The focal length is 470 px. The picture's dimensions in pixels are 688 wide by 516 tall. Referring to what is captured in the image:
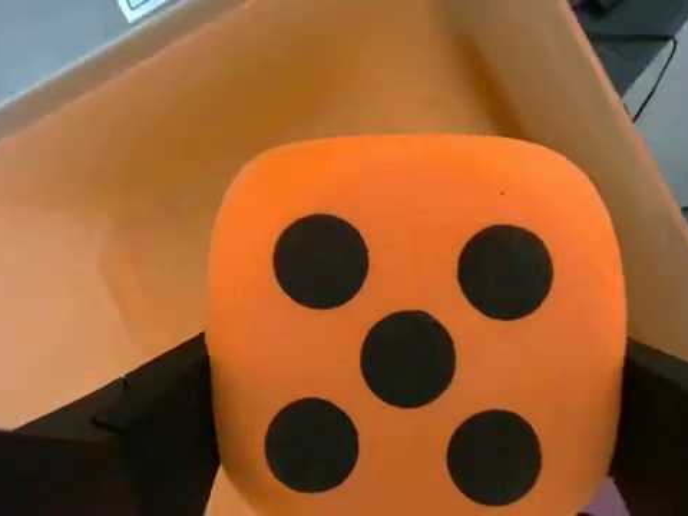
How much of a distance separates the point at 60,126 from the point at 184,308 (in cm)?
8.2

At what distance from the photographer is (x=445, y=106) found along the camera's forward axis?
0.17m

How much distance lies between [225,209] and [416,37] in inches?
4.71

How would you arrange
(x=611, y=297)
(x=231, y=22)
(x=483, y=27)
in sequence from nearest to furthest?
(x=611, y=297), (x=231, y=22), (x=483, y=27)

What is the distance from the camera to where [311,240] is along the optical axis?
0.261 feet

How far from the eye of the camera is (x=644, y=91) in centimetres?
95.7

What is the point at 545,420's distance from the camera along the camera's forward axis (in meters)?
0.08

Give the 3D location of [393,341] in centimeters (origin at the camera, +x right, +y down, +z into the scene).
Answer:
(0.8, 1.4, 7.8)

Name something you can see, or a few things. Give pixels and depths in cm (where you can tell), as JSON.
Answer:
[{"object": "orange die", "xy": [412, 323], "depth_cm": 7.8}, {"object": "orange tray", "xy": [72, 228]}]

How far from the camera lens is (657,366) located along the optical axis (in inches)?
2.97

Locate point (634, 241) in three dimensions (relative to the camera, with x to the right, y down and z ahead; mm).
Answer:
(77, -4, 119)

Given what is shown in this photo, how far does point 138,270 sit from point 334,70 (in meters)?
0.11

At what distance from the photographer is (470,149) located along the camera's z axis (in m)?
0.08

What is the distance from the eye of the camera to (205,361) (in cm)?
8.3

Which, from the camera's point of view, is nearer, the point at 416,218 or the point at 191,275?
the point at 416,218

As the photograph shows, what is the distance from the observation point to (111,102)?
128 millimetres

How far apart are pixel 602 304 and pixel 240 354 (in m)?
0.06

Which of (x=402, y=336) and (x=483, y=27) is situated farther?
(x=483, y=27)
